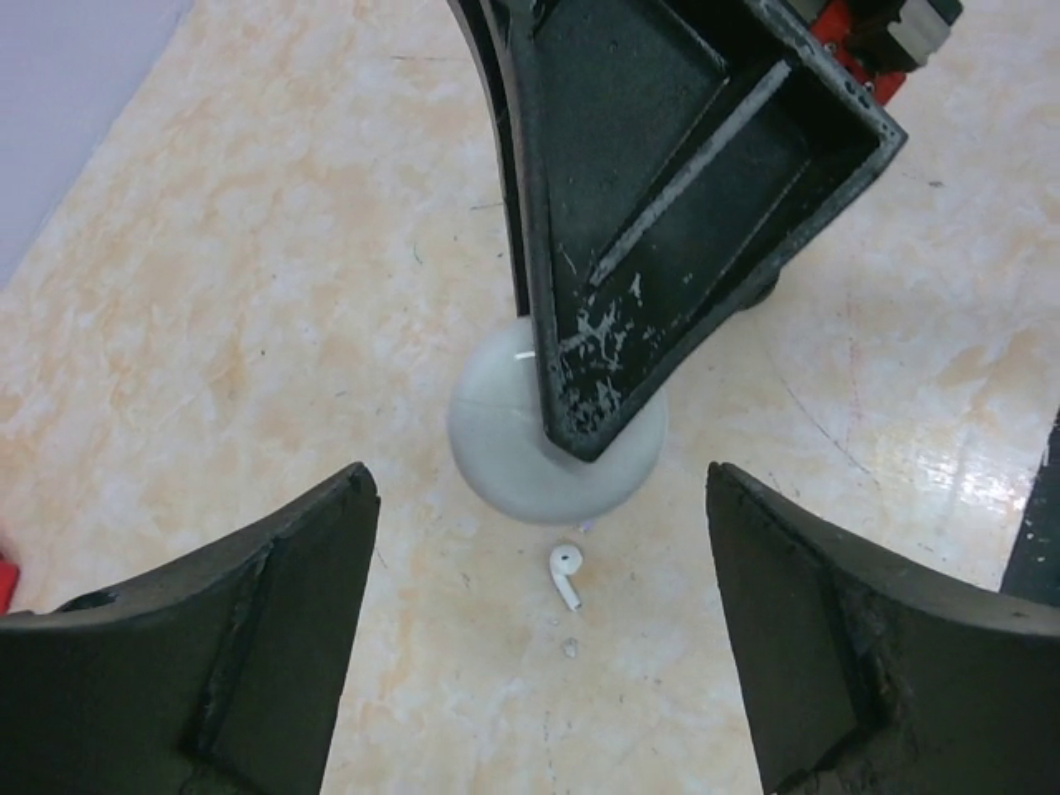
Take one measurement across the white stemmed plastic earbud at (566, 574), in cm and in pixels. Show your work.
Physical size ≈ 3.1 cm
Edge pixels: (566, 544), (566, 605)
Size in the image = 605 - 544 = 61 px
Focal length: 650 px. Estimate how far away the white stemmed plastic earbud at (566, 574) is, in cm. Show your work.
Depth = focal length * physical size / size in the image = 650 * 3.1 / 61 = 33.0 cm
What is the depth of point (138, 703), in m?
0.062
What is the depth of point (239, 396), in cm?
42.7
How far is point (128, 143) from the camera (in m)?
0.537
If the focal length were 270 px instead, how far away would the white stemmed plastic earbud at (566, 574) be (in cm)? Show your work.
Depth = focal length * physical size / size in the image = 270 * 3.1 / 61 = 13.7 cm
